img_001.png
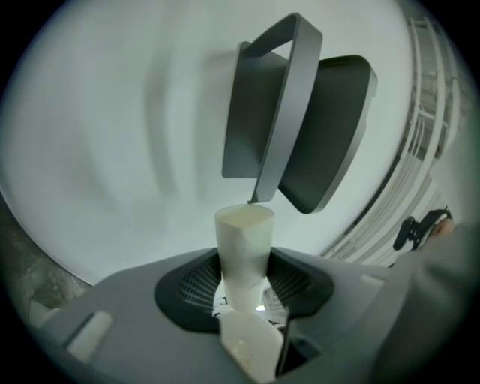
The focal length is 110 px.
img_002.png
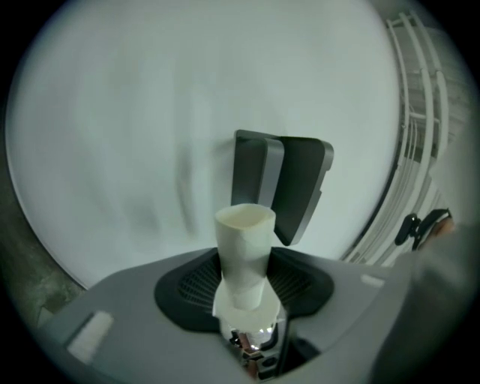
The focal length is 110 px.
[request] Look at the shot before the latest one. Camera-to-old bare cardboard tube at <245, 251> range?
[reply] Roughly 0.081 metres from the viewpoint.
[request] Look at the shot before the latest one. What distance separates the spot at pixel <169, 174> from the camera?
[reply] The camera is 0.125 metres from the spot at pixel <169, 174>.
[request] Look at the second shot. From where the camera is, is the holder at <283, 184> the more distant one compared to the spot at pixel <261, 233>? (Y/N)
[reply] Y
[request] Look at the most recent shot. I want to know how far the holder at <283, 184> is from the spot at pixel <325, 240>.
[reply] That's roughly 0.307 metres.
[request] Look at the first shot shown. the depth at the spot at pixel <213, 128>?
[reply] Roughly 0.112 metres.
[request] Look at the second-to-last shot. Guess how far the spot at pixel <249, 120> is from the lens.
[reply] 0.119 metres, roughly.
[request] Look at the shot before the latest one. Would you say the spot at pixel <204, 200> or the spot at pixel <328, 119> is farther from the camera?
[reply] The spot at pixel <204, 200> is the more distant one.
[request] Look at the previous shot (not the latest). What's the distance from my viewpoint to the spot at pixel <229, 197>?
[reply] Approximately 0.165 metres.
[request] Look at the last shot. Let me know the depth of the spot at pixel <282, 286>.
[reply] Its depth is about 0.066 metres.
